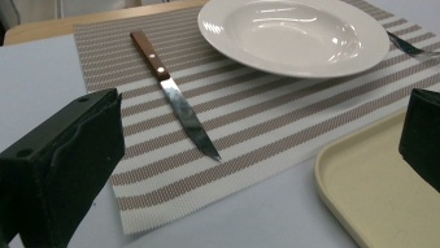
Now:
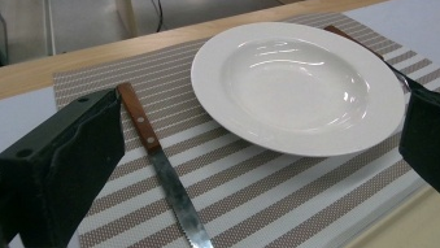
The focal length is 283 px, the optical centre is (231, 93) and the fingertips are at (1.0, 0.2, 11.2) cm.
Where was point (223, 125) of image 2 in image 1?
[228, 55]
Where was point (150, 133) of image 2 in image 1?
[161, 65]
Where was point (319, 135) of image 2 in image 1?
[311, 65]
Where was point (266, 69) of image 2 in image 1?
[265, 24]
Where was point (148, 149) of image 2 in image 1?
[158, 78]
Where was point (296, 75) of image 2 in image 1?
[292, 29]
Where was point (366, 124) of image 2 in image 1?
[353, 59]
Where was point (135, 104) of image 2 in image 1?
[147, 46]
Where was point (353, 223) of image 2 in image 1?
[340, 136]
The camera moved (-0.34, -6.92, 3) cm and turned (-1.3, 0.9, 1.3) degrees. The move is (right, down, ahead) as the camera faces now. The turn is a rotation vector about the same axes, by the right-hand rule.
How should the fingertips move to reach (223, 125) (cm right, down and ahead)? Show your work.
Match in image 1: (228, 55)
Lens distortion: small
With the camera's turn undone = (228, 55) rotated by (1.3, -0.9, -1.3) degrees = (223, 49)
Parallax in y = 49 - 125 = -76 px
Pixels from centre = 49 - 93 = -44 px
Depth = (focal length * move down - pixels from centre * move ahead) / parallax = (283 * (-6.92) - (-44) * 3) / (-76) = (-1958.36 - (-132)) / (-76) = -1826.36 / (-76) = 24.0 cm
Right of the camera = (x - centre x) * depth / focal length = (223 - 231) * 24.0 / 283 = -0.7 cm
Down from the camera = (y - centre y) * depth / focal length = (125 - 93) * 24.0 / 283 = 2.7 cm
From the fingertips = (right, down, depth) - fingertips = (-0.7, 2.7, 24.0) - (1.0, 0.2, 11.2) = (-1.7, 2.5, 12.8) cm
Is that point where the fingertips would close? no
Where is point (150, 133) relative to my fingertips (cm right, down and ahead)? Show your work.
Match in image 1: (161, 65)
Lens distortion: small
With the camera's turn undone = (161, 65) rotated by (1.3, -0.9, -1.3) degrees = (155, 60)
Parallax in y = 60 - 133 = -73 px
Pixels from centre = 60 - 93 = -33 px
Depth = (focal length * move down - pixels from centre * move ahead) / parallax = (283 * (-6.92) - (-33) * 3) / (-73) = (-1958.36 - (-99)) / (-73) = -1859.36 / (-73) = 25.5 cm
Right of the camera = (x - centre x) * depth / focal length = (150 - 231) * 25.5 / 283 = -7.3 cm
Down from the camera = (y - centre y) * depth / focal length = (133 - 93) * 25.5 / 283 = 3.6 cm
From the fingertips = (right, down, depth) - fingertips = (-7.3, 3.6, 25.5) - (1.0, 0.2, 11.2) = (-8.3, 3.4, 14.3) cm
Is that point where the fingertips would close? no
